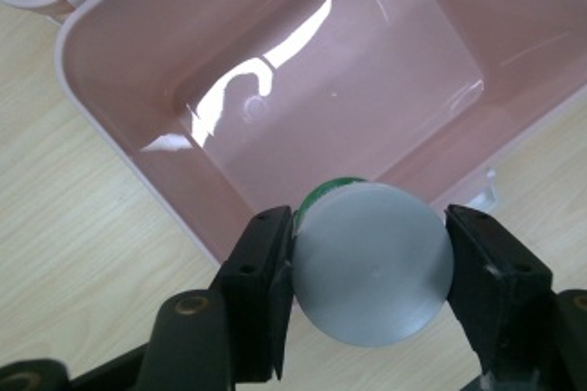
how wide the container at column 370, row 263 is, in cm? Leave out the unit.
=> 3.8
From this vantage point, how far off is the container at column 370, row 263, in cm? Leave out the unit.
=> 9.4
